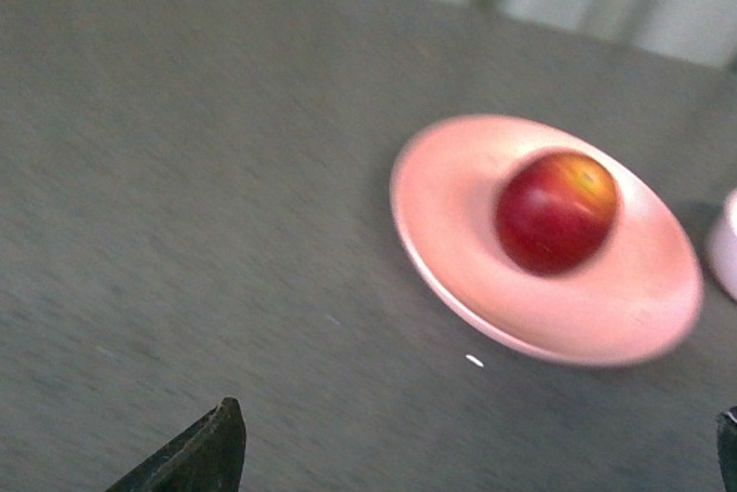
gripper approach distance the apple @ column 557, row 206:
25.9 cm.
the plate @ column 625, row 307 distance (gripper tips):
33.0 cm.
the apple @ column 557, row 206 offset from gripper (L/R):
7.3 cm right.
